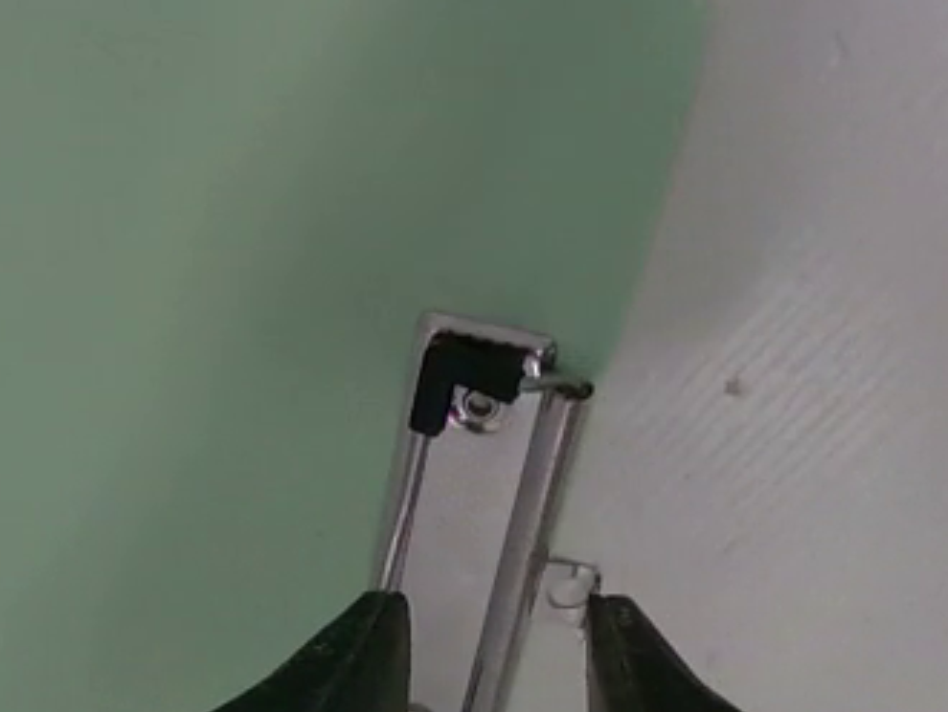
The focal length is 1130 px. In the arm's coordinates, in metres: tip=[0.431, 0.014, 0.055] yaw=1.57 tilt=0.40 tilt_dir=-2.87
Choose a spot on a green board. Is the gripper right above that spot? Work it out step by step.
Green board: pixel (64, 136)
Going straight down, the gripper lands at: (534, 459)
Offset right in the image ~ -0.070 m
Offset up in the image ~ 0.053 m
Image right, in the arm's axes = (cos(yaw), sin(yaw)) = (cos(1.57), sin(1.57)) = (0.001, 1.000)
Image up, in the arm's axes = (-sin(yaw), cos(yaw)) = (-1.000, 0.001)
Move = offset right * image right + offset up * image up = -0.070 * (0.001, 1.000) + 0.053 * (-1.000, 0.001) = (-0.053, -0.070) m
New position = tip + move = (0.431, 0.014) + (-0.053, -0.070) = (0.378, -0.056) m
Length of the move = sqrt((-0.053)**2 + (-0.070)**2) = 0.088 m
Lined up (within 0.02 m)? 0.088 >= 0.02, so no
